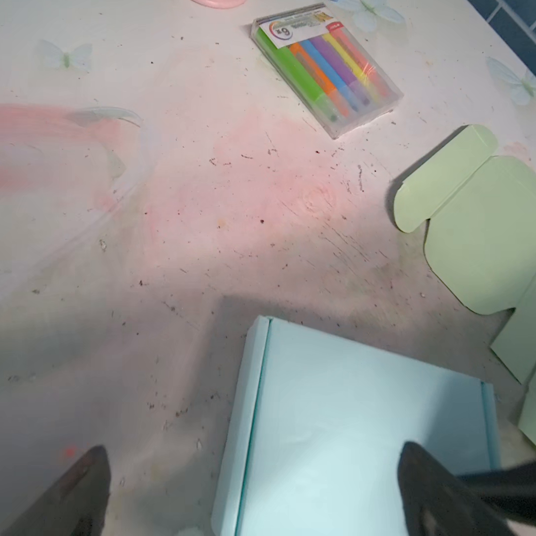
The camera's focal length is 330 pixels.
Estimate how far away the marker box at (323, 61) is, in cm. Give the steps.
Actual size ≈ 14.2 cm
Opposite edges: (283, 12), (371, 120)
Apparent size = √((371 - 283)² + (120 - 12)²) = 139 px
Depth = focal length × actual size / apparent size = 330 × 14.2 / 139 = 33.7 cm
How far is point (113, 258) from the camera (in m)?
0.227
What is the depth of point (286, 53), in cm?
33.0
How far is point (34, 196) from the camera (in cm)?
23.1
